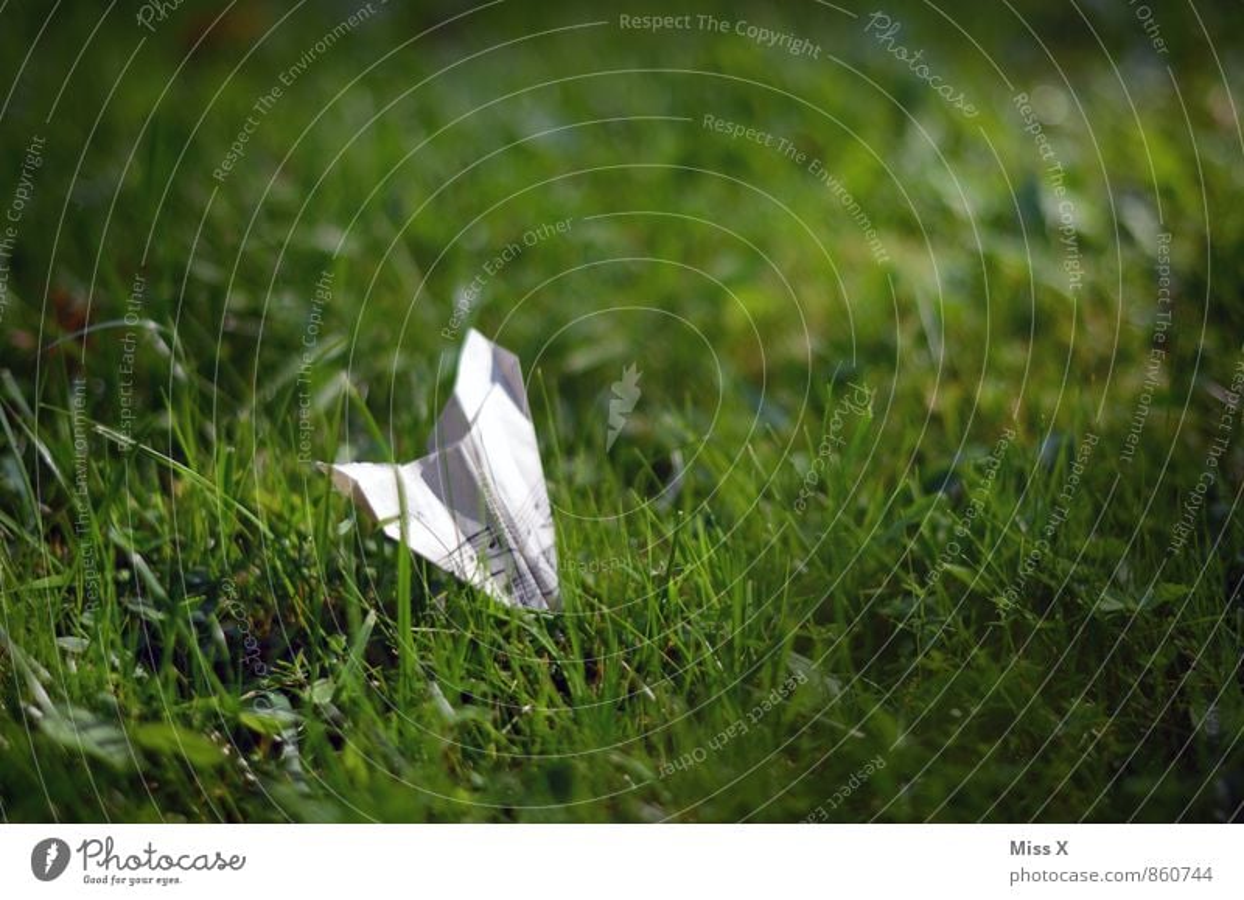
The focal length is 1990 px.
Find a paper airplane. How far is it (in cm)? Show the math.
Pixel: (473, 485)
Edges: (467, 336), (495, 597)
Apparent size = √((495 − 467)² + (597 − 336)²) = 262 px
Physical size ≈ 14.0 cm
Distance = focal length × physical size ÷ apparent size = 1990 × 14.0 ÷ 262 = 106.3 cm
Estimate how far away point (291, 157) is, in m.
1.435
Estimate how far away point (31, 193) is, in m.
1.329
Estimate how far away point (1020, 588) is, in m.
1.053
